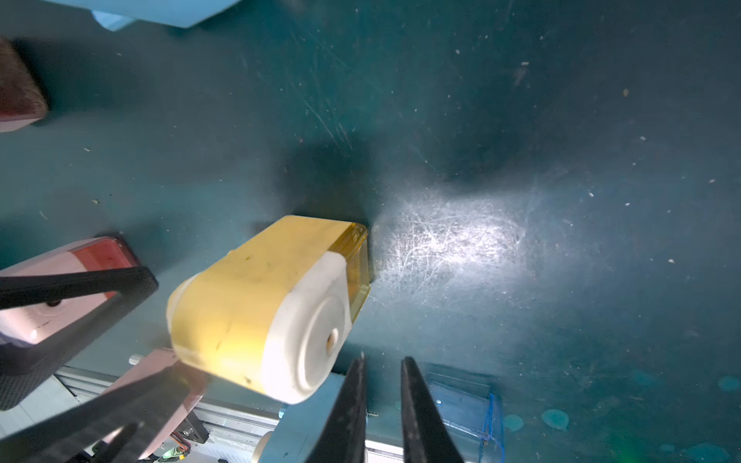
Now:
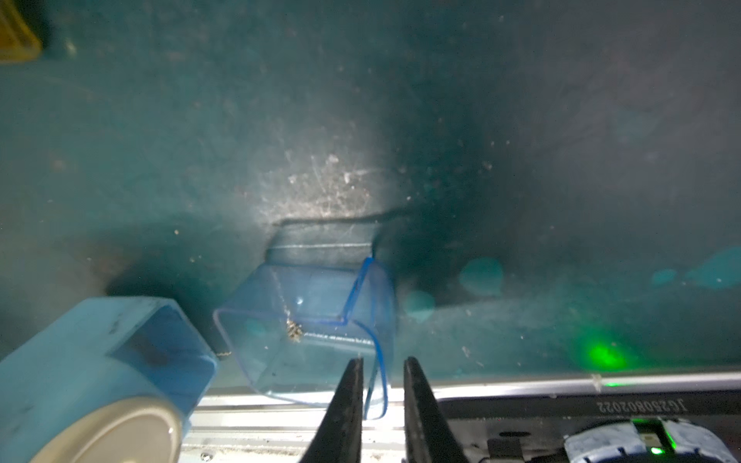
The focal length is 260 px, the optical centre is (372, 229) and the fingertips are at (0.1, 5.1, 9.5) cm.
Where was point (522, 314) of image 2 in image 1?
[579, 444]
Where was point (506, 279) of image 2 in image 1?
[570, 424]
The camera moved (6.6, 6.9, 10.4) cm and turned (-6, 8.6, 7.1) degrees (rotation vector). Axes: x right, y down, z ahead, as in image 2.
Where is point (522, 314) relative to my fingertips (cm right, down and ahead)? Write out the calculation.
Same point in image 1: (579, 444)
Lens distortion: small, but non-square pixels can throw off triangulation
Estimated depth ~ 10.5 cm
Right of the camera ~ 6.1 cm
Down from the camera ~ 3.2 cm
Offset = (right, down, depth) - fingertips = (6.1, 3.2, 10.5) - (0.1, 5.1, 9.5) = (6.0, -1.9, 1.0) cm
Is that point where the fingertips would close? no
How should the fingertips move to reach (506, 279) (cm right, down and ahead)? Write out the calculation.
Same point in image 1: (570, 424)
Lens distortion: small, but non-square pixels can throw off triangulation
Estimated depth ~ 9.8 cm
Right of the camera = (x - centre x) * depth / focal length = (506 - 372) * 9.8 / 260 = 5.1 cm
Down from the camera = (y - centre y) * depth / focal length = (279 - 229) * 9.8 / 260 = 1.9 cm
Offset = (right, down, depth) - fingertips = (5.1, 1.9, 9.8) - (0.1, 5.1, 9.5) = (5.0, -3.2, 0.3) cm
Is that point where the fingertips would close? no
